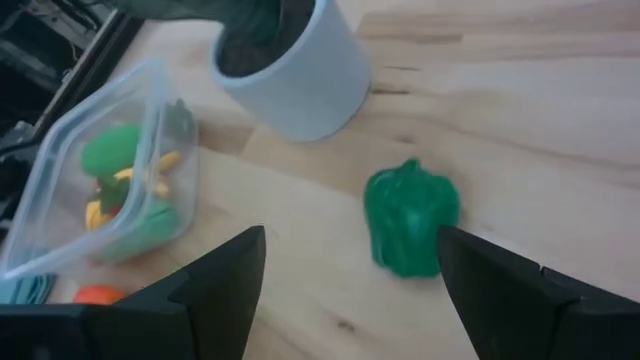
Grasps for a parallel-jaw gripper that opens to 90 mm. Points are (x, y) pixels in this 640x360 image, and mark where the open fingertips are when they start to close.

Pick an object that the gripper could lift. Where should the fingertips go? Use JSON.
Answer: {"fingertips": [[354, 196], [488, 259]]}

